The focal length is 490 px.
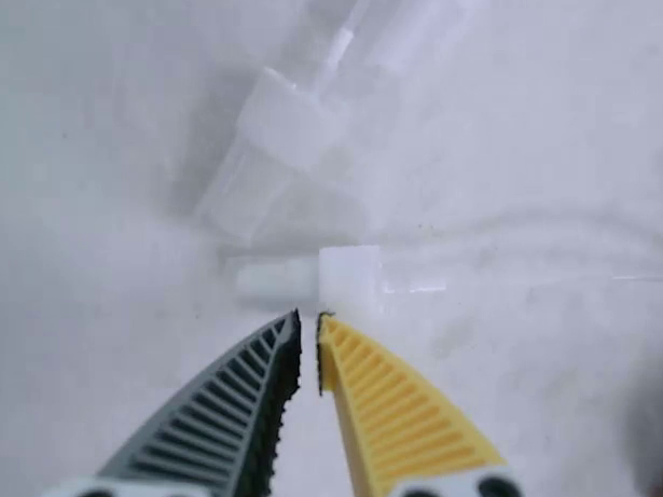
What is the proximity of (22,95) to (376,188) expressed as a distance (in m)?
0.100

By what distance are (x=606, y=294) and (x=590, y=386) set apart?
32mm

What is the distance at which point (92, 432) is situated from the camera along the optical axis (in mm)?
159

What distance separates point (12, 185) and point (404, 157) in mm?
111

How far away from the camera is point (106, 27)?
0.130 meters

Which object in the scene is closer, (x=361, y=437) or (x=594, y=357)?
(x=361, y=437)

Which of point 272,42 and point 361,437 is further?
point 272,42

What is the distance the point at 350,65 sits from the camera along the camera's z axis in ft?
0.436

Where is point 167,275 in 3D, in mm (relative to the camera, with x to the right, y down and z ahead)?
(-49, 8, 147)

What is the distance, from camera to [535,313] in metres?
0.152

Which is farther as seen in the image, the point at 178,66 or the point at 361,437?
the point at 178,66

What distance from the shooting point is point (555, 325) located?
15.4 centimetres

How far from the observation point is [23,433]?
0.523 feet

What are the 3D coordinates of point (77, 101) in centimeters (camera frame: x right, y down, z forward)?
(-6.9, -4.0, 13.4)

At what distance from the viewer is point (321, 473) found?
0.542 feet

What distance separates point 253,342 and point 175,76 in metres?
0.075

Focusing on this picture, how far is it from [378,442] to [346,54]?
0.098 metres

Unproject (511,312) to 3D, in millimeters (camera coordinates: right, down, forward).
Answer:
(56, 20, 152)

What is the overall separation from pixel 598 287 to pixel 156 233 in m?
0.136

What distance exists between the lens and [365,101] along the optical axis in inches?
5.33

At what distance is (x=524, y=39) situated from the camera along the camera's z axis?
0.133 metres
